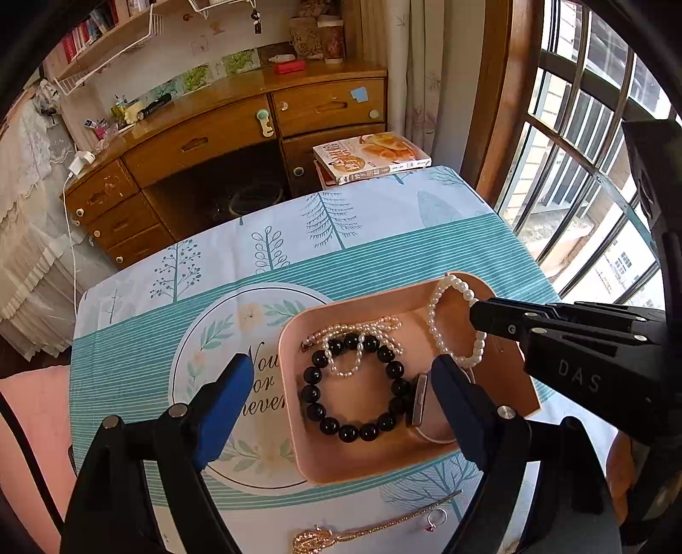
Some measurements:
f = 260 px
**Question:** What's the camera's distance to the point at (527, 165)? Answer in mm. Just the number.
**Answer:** 612

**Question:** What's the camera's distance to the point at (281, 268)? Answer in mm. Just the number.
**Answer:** 281

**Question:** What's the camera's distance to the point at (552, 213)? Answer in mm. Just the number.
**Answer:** 1127

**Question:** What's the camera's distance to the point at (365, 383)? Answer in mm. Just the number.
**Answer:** 208

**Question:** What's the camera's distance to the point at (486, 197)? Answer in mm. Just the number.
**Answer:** 689

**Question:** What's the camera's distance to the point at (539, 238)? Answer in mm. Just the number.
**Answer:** 1084

